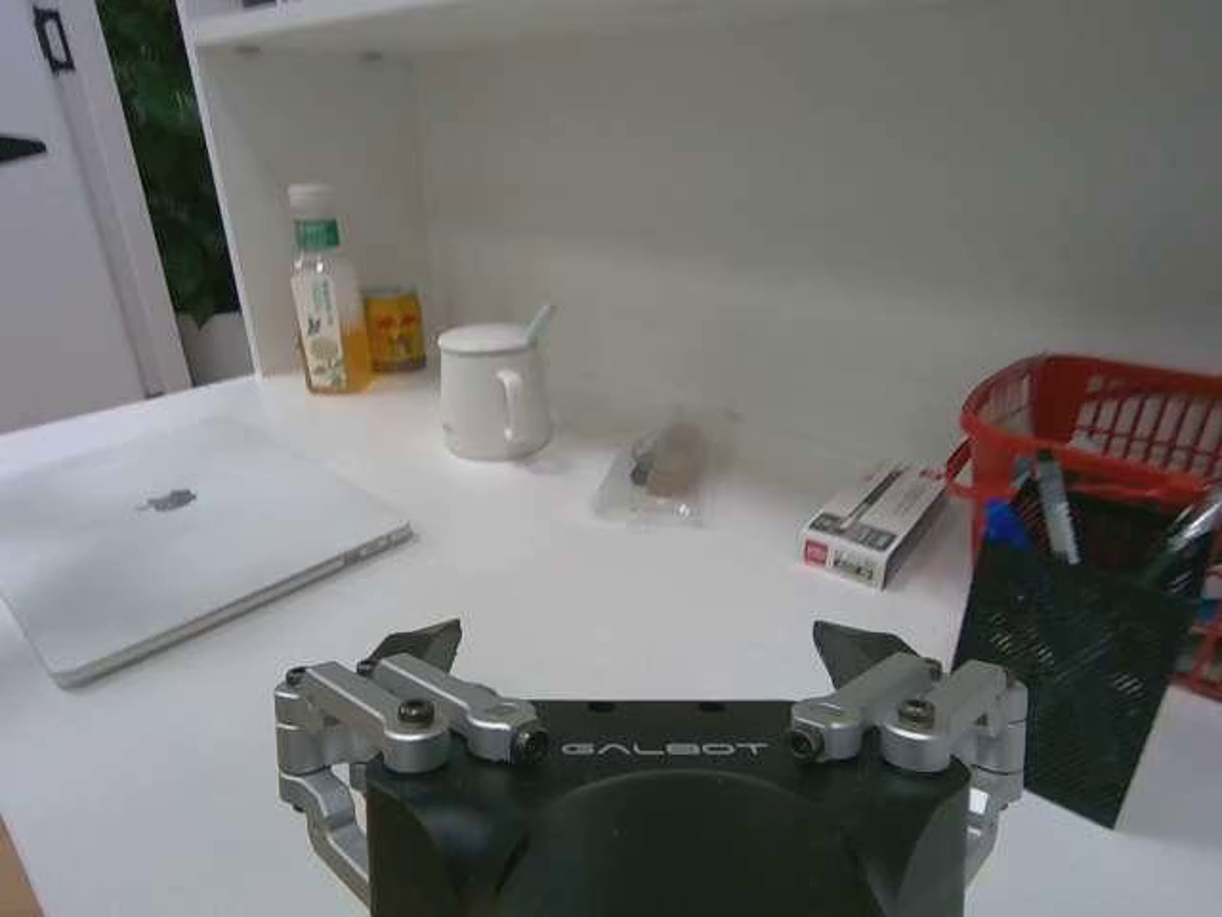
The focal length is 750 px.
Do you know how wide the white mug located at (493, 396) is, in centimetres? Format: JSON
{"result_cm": 7.9}

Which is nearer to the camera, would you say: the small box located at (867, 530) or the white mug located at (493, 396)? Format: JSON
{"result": "small box"}

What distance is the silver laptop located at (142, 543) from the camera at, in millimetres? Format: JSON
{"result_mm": 460}

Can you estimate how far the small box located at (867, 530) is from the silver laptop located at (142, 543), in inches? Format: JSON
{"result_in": 17.4}

